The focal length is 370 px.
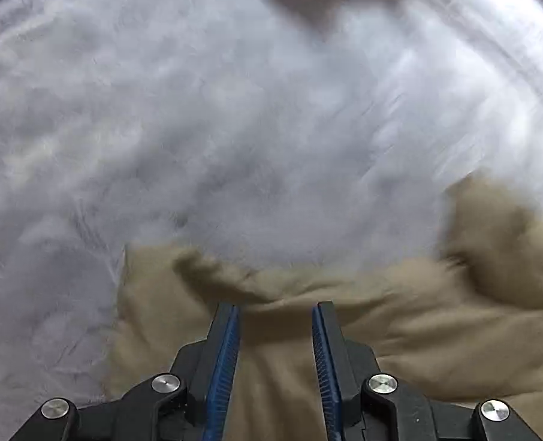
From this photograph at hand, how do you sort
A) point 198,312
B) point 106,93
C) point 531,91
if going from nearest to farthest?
point 198,312, point 106,93, point 531,91

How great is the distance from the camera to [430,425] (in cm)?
6.1

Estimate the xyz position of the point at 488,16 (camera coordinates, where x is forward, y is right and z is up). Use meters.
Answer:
(0.515, 0.397, 0.373)

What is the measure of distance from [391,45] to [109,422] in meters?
0.417

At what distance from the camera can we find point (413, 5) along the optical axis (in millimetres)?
436

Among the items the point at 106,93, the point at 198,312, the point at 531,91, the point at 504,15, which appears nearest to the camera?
the point at 198,312

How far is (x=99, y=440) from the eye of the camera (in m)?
0.062

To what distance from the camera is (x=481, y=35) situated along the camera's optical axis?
1.504 feet

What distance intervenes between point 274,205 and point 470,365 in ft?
0.488

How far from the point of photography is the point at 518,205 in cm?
18.8

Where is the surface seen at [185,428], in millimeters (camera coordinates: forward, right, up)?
(67, -18, -43)

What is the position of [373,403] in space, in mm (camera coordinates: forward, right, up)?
(72, 22, -40)

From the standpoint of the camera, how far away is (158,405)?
6.8 cm

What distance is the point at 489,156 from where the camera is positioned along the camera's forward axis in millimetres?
320

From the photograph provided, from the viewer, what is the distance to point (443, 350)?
0.522ft

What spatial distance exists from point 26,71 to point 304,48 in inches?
9.72

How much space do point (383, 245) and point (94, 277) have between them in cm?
17.9

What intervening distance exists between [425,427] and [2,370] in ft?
0.641

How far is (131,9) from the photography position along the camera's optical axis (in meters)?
0.292

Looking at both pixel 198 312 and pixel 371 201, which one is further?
pixel 371 201

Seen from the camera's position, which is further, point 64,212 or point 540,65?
point 540,65

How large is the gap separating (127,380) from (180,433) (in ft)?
0.362

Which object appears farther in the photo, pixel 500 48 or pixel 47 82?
pixel 500 48
